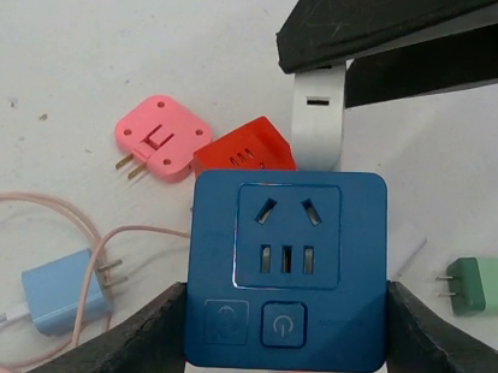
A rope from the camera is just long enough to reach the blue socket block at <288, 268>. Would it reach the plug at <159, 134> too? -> no
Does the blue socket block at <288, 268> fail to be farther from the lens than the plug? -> yes
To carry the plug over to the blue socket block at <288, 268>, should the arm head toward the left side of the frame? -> no
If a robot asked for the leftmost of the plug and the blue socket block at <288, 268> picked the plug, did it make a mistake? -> no
